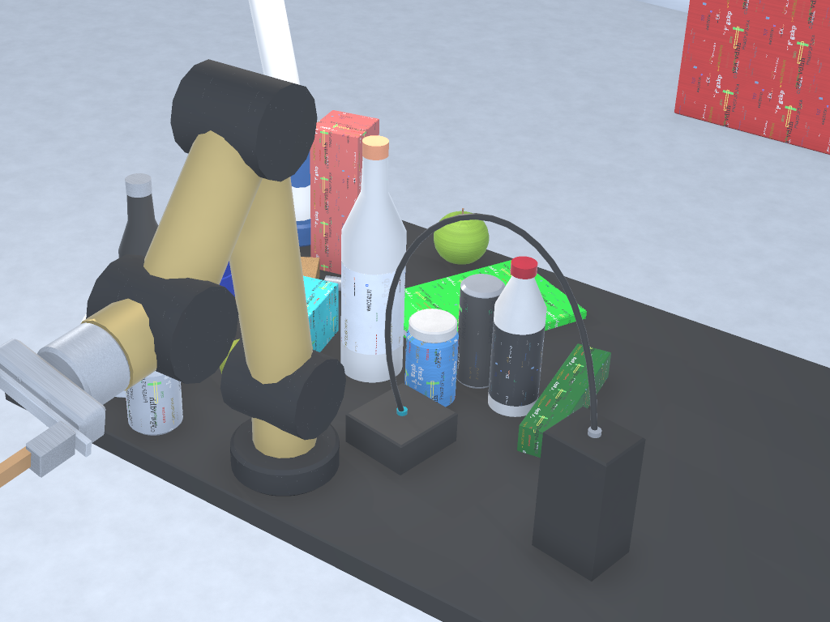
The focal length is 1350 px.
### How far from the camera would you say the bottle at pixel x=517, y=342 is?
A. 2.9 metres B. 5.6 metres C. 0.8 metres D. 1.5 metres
D

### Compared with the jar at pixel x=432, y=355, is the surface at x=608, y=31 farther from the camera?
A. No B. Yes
B

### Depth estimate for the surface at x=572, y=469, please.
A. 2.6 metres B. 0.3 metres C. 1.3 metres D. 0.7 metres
C

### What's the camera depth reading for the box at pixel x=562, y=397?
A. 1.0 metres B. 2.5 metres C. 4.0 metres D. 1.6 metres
D

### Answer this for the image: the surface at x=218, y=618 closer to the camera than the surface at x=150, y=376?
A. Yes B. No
B

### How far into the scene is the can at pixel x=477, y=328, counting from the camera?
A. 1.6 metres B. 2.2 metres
A

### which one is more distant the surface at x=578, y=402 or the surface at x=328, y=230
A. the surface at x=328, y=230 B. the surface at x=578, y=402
A

